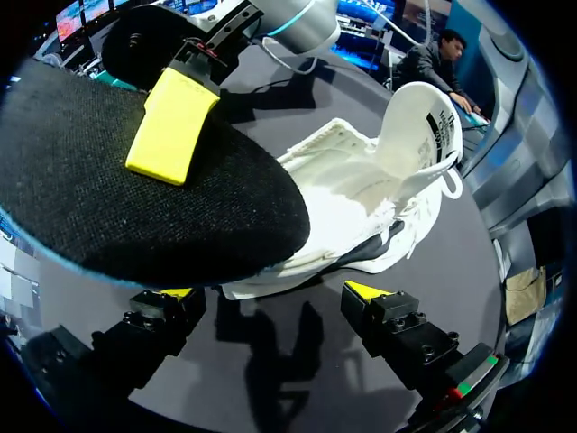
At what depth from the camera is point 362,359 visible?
144 mm

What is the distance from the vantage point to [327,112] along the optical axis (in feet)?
1.02

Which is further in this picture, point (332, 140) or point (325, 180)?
point (325, 180)

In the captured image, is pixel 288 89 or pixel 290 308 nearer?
pixel 290 308

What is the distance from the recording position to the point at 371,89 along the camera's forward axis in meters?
0.39

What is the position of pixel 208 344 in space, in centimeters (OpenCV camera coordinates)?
(-7.3, 12.7, 14.7)

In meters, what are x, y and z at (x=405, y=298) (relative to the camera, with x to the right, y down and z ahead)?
(0.055, 0.037, 0.067)

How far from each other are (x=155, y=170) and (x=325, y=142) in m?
0.10

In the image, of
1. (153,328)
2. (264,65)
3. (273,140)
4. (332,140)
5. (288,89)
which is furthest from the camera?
(264,65)

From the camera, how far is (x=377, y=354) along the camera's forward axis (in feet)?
0.20

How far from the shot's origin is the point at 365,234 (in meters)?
0.10

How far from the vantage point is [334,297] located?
17.6cm

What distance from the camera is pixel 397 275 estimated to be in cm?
18.5

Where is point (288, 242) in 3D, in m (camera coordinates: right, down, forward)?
(0.003, 0.012, 0.087)

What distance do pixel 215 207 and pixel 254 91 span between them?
379 millimetres

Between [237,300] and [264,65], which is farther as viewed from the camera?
[264,65]

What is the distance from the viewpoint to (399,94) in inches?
2.94

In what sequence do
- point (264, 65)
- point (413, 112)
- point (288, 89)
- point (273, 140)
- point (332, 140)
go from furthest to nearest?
point (264, 65) → point (288, 89) → point (273, 140) → point (332, 140) → point (413, 112)

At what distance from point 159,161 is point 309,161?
4.19 inches

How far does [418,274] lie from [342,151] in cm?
18.4

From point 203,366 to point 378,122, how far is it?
46.8cm

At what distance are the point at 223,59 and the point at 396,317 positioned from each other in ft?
0.55

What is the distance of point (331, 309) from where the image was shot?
0.557ft
